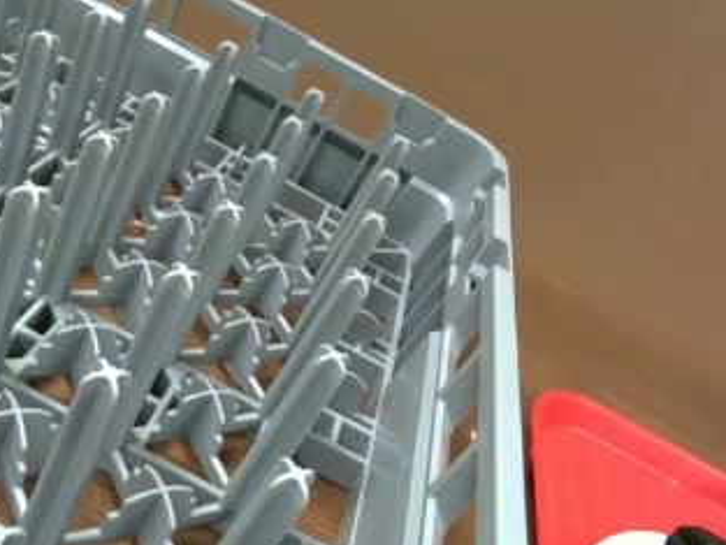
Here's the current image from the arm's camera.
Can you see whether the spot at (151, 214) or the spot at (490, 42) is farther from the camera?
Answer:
My answer is the spot at (490, 42).
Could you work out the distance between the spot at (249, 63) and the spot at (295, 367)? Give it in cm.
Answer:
Approximately 22.2 cm.
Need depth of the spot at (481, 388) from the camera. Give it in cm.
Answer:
Depth: 25.3 cm.
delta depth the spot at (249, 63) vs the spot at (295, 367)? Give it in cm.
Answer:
The spot at (249, 63) sits 14.5 cm further back.
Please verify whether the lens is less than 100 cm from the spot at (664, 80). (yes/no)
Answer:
Yes.
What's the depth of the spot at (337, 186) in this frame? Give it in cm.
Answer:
It's 48.7 cm away.
